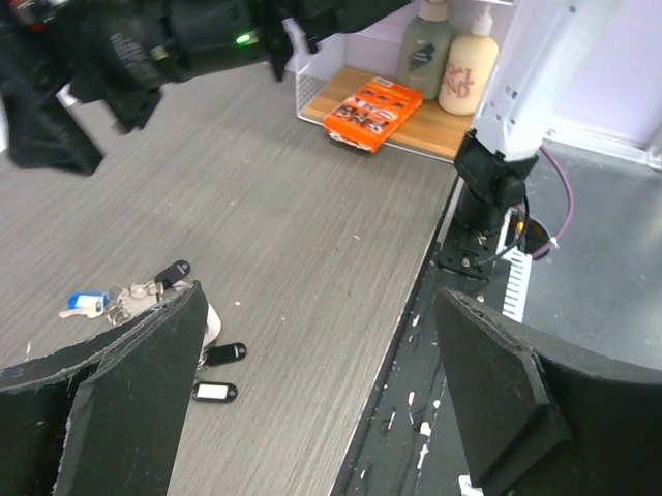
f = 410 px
- how far the surface at (596, 237) from the surface at (584, 36)
Answer in millimeters.
- 318 millimetres
- how far the surface at (621, 47) from the surface at (101, 396)
Answer in millimeters.
- 804 millimetres
- how far the surface at (361, 142) from the surface at (319, 90)
Answer in millimeters.
- 190 millimetres
- Checking: how far is the surface at (101, 396) from my camera right now in millimeters?
- 78 millimetres
- i need the depth for the surface at (319, 90)
Answer in millimeters.
- 772 millimetres
- Along the optical axis, what's the offset from the surface at (584, 36) to the surface at (324, 192) in millimeters?
- 264 millimetres
